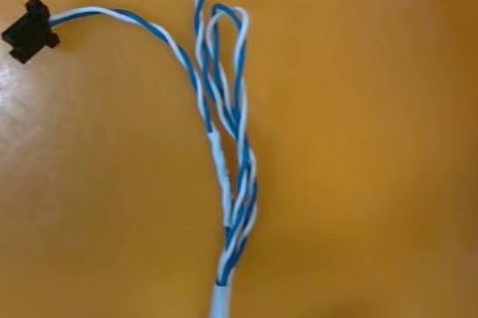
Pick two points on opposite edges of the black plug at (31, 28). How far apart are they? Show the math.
Physical size ≈ 1.0 cm
Edges: (5, 43), (49, 19)
Size in the image = √((49 - 5)² + (43 - 19)²) = 50 px
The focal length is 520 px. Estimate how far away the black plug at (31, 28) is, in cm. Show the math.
Distance from the camera = focal length × physical size / size in the image = 520 × 1.0 / 50 = 10.4 cm
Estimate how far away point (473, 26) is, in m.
0.12
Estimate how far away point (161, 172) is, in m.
0.12
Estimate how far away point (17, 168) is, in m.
0.13
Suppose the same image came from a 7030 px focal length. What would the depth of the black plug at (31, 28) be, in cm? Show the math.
Distance from the camera = focal length × physical size / size in the image = 7030 × 1.0 / 50 = 140.6 cm
